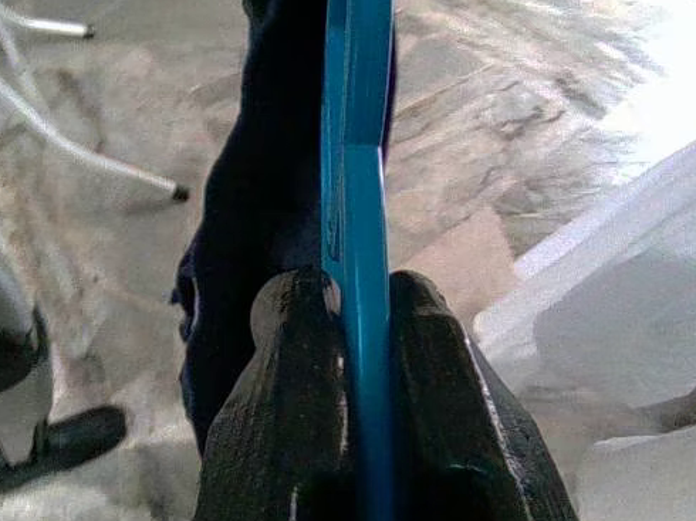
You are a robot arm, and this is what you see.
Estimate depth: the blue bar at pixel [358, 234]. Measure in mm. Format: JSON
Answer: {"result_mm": 77}
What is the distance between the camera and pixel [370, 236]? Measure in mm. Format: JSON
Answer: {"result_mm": 78}
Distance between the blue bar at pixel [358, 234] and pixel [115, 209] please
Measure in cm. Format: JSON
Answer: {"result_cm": 102.7}
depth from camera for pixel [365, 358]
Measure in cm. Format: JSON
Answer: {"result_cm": 7.0}
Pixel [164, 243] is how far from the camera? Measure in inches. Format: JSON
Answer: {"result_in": 38.9}
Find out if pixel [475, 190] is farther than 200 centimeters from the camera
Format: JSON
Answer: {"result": false}
